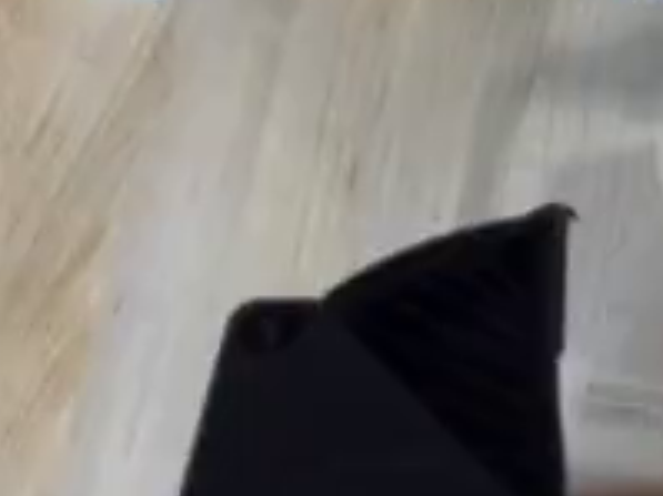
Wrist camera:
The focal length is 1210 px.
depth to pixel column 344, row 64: 43.8 centimeters.
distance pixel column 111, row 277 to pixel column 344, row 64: 12.0 centimeters.
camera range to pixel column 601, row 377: 40.9 centimeters.
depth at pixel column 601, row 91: 40.4 centimeters.
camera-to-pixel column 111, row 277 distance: 47.8 centimeters.
